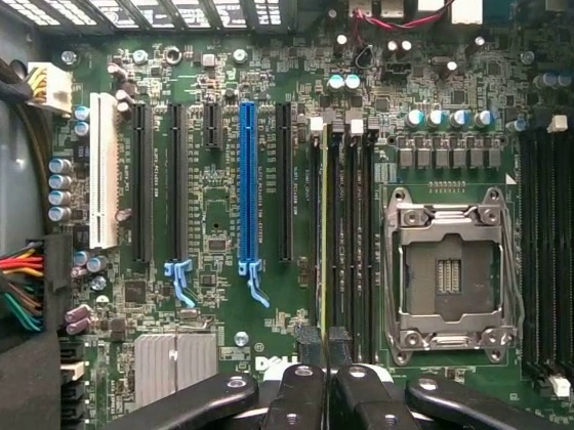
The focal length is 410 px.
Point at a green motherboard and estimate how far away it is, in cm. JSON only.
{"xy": [331, 156], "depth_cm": 23.4}
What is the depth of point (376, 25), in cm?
23.4
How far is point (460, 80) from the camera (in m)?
0.24
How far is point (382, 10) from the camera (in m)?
0.22
